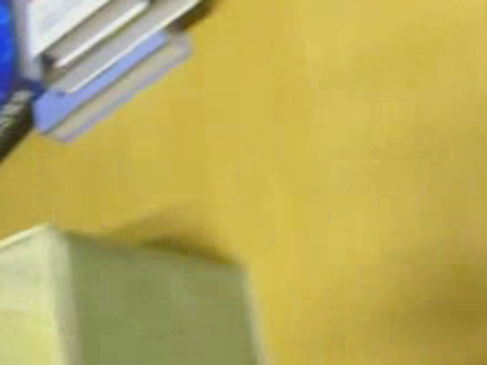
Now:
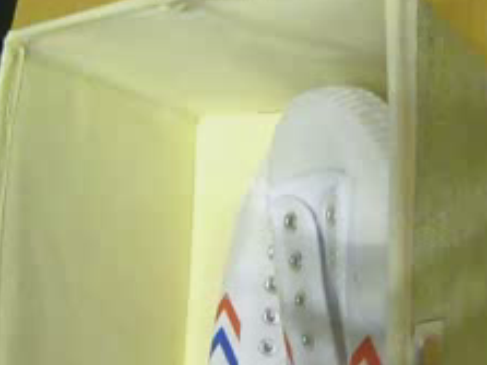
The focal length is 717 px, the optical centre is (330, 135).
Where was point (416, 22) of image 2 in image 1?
[71, 267]
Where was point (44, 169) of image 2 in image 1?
out of view
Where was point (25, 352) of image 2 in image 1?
out of view
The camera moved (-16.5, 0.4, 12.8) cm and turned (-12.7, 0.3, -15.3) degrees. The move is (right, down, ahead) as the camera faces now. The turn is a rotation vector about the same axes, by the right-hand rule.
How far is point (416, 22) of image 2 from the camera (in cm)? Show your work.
Match in image 1: (71, 267)
Lens distortion: too large to triangulate
Depth by eye ≈ 21.9 cm
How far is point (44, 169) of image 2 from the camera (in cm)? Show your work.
Match in image 1: out of view, so can't triangulate
Depth by eye ≈ 32.6 cm
